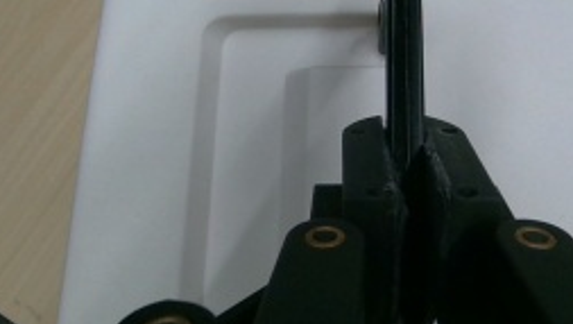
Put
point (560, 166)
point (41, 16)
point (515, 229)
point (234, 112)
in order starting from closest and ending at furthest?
1. point (515, 229)
2. point (560, 166)
3. point (234, 112)
4. point (41, 16)

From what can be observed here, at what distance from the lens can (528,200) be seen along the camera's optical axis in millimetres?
114

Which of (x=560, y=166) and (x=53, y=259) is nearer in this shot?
(x=560, y=166)

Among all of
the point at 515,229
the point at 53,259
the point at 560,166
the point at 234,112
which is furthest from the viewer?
the point at 53,259

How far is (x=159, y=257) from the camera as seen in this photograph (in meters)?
0.12

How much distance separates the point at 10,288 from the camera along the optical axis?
0.32 m

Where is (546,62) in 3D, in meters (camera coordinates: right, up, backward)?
(0.069, 0.026, -0.120)

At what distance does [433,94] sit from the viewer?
0.13 meters

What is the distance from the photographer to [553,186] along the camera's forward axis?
0.371 ft

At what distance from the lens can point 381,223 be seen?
0.250ft

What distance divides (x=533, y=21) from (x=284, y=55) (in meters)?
0.07

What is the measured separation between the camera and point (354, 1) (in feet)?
0.44

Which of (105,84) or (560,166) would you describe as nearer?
(560,166)

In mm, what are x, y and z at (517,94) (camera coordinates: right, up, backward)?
(60, 18, -121)

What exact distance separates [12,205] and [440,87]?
0.30m

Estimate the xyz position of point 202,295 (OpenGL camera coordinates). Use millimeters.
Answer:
(-20, -33, -127)

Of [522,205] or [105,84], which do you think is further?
[105,84]

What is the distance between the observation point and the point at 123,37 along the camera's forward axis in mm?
140

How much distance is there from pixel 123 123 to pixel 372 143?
71mm

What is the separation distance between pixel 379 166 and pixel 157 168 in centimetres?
6.6

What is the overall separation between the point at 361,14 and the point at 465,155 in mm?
64

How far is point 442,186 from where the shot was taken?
7.7cm

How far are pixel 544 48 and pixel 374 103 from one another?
1.89 inches
